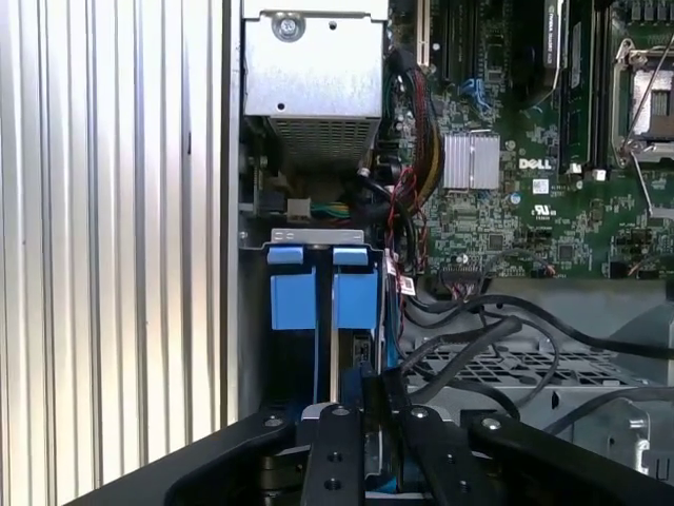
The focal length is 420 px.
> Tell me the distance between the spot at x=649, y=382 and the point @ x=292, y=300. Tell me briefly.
Roughly 24.3 centimeters.
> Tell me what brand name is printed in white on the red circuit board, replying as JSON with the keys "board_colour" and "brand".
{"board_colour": "green, not red", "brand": "DELL"}
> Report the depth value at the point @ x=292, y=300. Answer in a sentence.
That's 19.9 centimeters.
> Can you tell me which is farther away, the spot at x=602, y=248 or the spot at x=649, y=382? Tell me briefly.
The spot at x=602, y=248, by depth.
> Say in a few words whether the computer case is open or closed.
Open, with its insides exposed
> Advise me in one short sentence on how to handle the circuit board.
Hold it by its edges and avoid touching the components or the exposed processor socket area.
